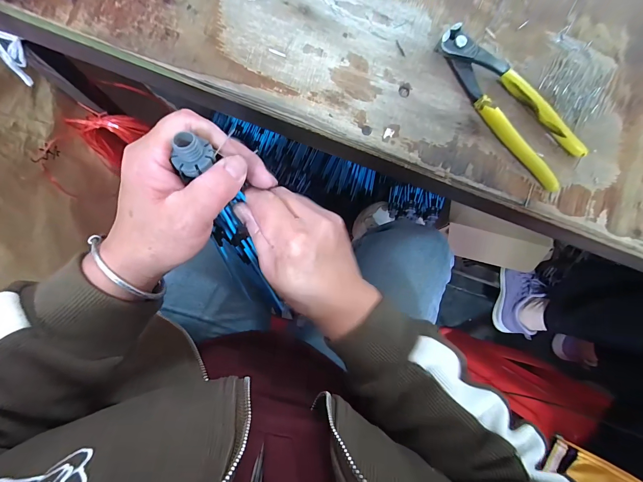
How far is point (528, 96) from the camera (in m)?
0.272
